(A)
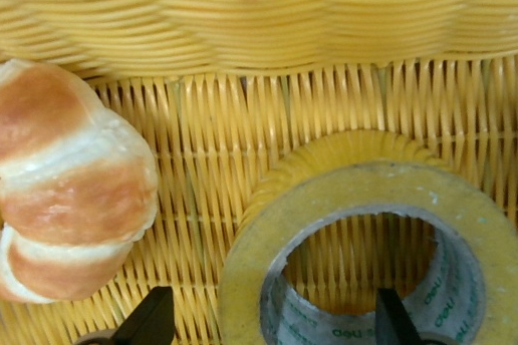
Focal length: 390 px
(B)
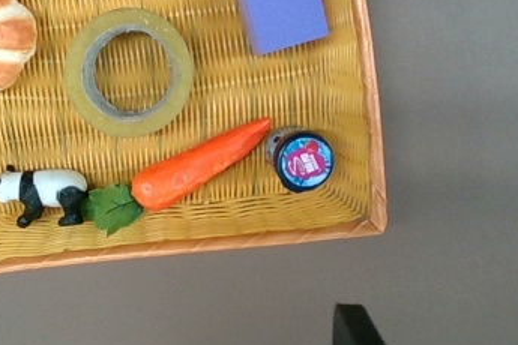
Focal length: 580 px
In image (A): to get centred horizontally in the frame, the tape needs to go left.
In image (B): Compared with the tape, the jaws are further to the right in the image.
